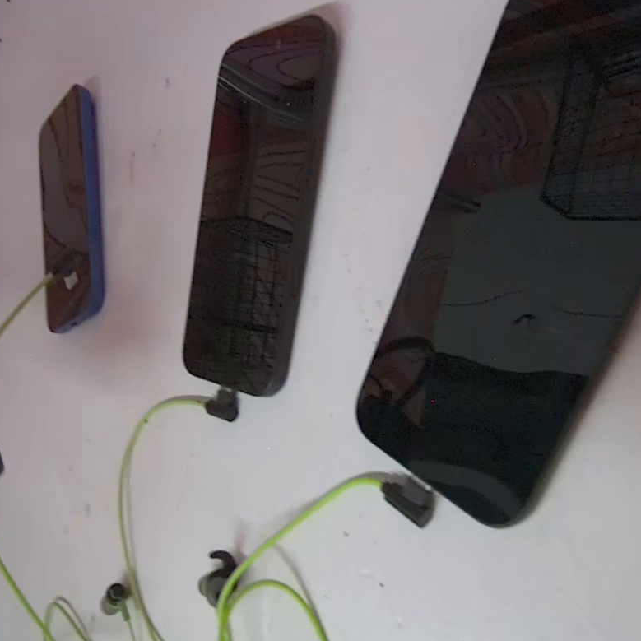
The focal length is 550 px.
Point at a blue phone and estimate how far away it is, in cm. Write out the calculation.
Pixel: (68, 140)
Endpoints: (65, 95), (76, 323)
Apparent size = sqrt((76 - 65)**2 + (323 - 95)**2) = 228 px
Actual size ~ 15.6 cm
Depth = focal length * actual size / apparent size = 550 * 15.6 / 228 = 37.6 cm
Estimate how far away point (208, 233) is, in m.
0.272
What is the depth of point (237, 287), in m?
0.258
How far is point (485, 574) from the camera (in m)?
0.177
